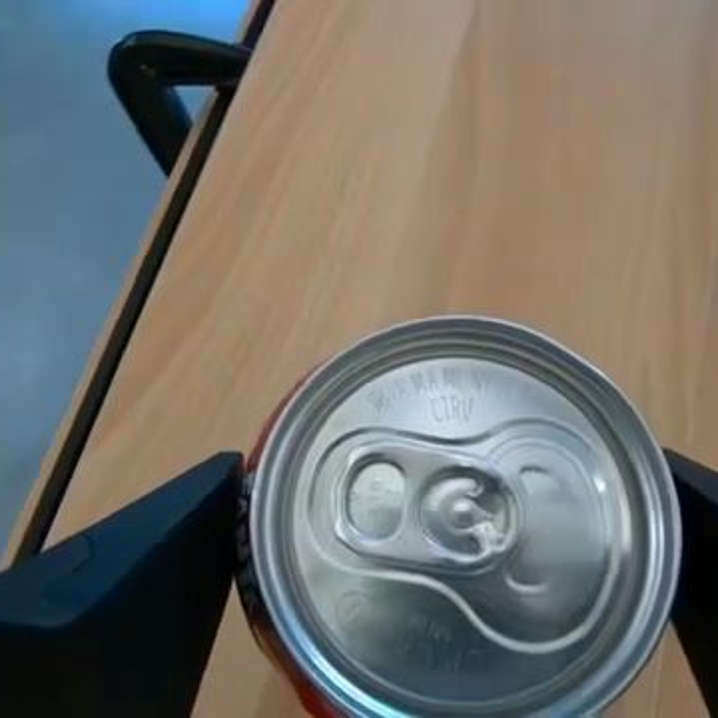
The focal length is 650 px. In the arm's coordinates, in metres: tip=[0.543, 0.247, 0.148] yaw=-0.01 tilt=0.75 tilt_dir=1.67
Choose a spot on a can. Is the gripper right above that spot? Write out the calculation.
Can: at (463, 531)
Going straight down, the gripper lands at: (424, 479)
Offset right in the picture ≈ 0.005 m
Offset up in the picture ≈ -0.012 m
Picture right, in the arm's axes = (cos(yaw), sin(yaw)) = (cos(-0.01), sin(-0.01)) = (1.000, -0.010)
Picture up, in the arm's axes = (-sin(yaw), cos(yaw)) = (0.010, 1.000)
Move = offset right · picture right + offset up · picture up = 0.005 · (1.000, -0.010) + (-0.012) · (0.010, 1.000) = (0.005, -0.012) m
New position = tip + move = (0.543, 0.247) + (0.005, -0.012) = (0.548, 0.235) m
Length of the move = √(0.005² + (-0.012)²) = 0.013 m
Lined up (within 0.02 m)? 0.013 < 0.02, so yes
